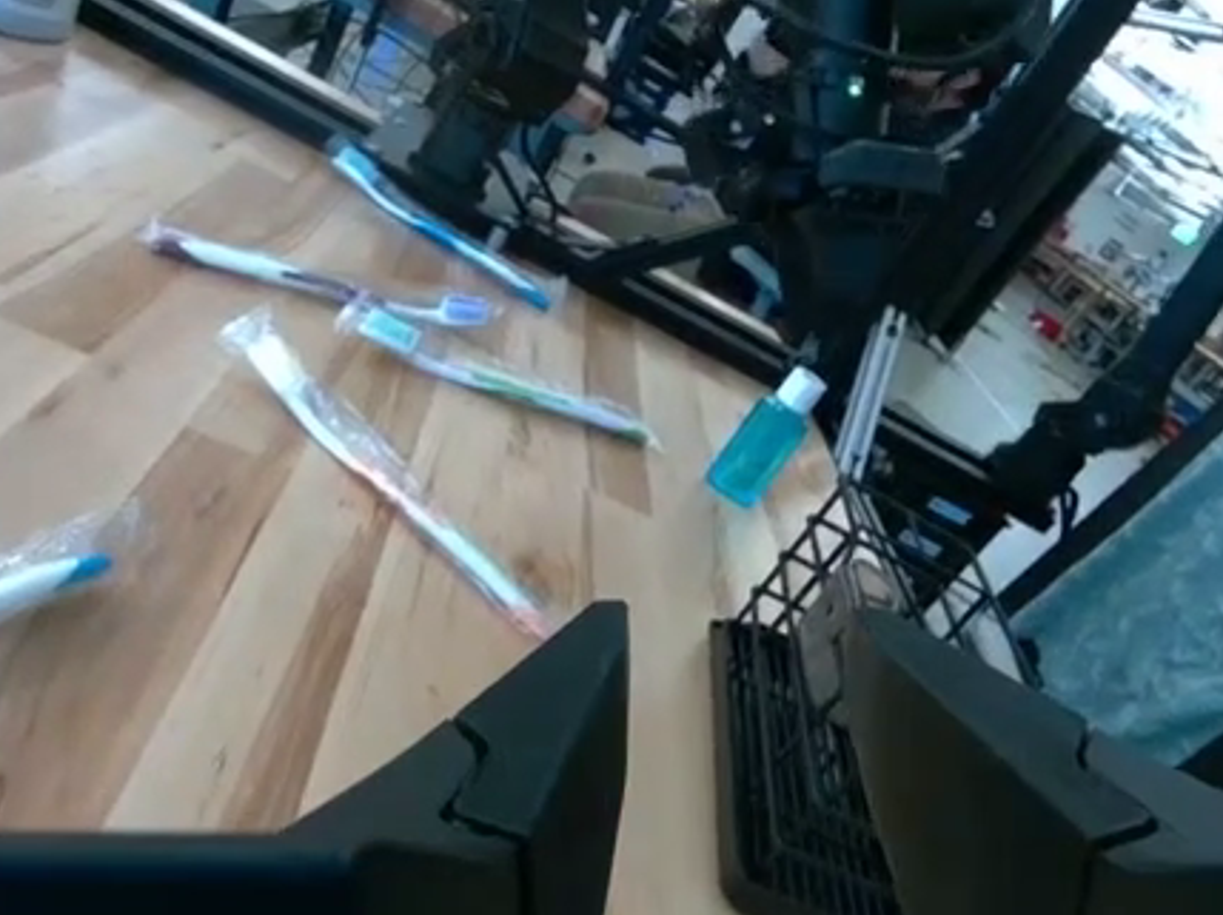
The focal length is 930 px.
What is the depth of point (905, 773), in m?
0.09
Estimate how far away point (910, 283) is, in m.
0.78
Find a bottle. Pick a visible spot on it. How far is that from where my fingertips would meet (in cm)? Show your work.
Where the fingertips would meet: pixel (739, 653), depth ~ 11.0 cm
Bottle: pixel (765, 443), depth ~ 55.8 cm
Ahead = object depth - fingertip depth = 55.8 - 11.0 = 44.8 cm
Right of the fingertips ~ 5.7 cm
Down from the fingertips ~ -4.8 cm
Total distance = sqrt(ahead**2 + right**2 + down**2) = sqrt(44.8**2 + 5.7**2 + (-4.8)**2) = 45.4 cm
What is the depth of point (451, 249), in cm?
65.0
